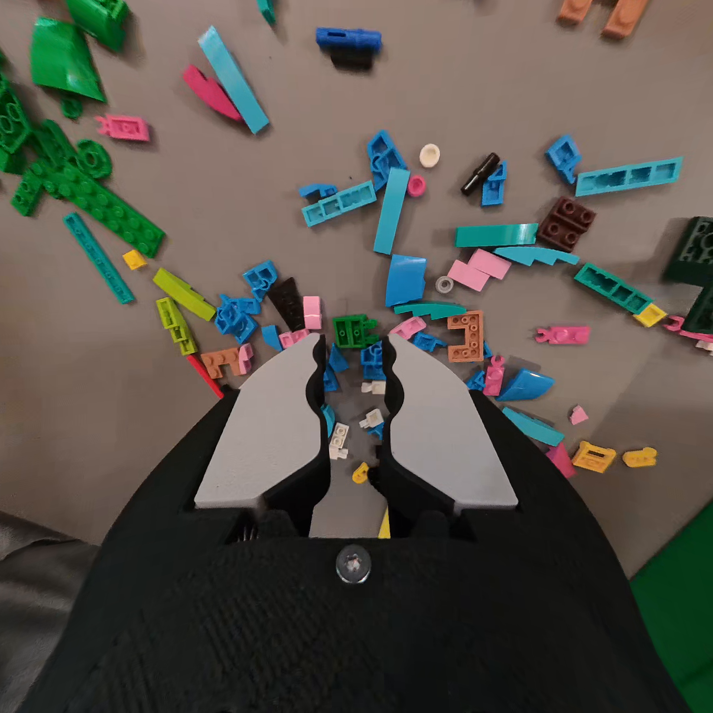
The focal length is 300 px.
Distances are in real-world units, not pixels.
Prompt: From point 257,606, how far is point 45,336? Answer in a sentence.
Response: That's roughly 236 millimeters.

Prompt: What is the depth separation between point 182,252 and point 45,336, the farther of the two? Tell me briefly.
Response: Roughly 34 millimeters.

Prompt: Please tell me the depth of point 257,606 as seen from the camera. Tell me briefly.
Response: 45 millimeters.

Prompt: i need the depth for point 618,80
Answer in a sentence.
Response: Point 618,80 sits about 106 millimeters away.

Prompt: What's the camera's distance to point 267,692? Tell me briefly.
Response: Around 38 millimeters.

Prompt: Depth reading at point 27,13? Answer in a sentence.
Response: Point 27,13 sits about 123 millimeters away.

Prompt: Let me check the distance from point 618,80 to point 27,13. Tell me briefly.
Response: Just about 233 millimeters.

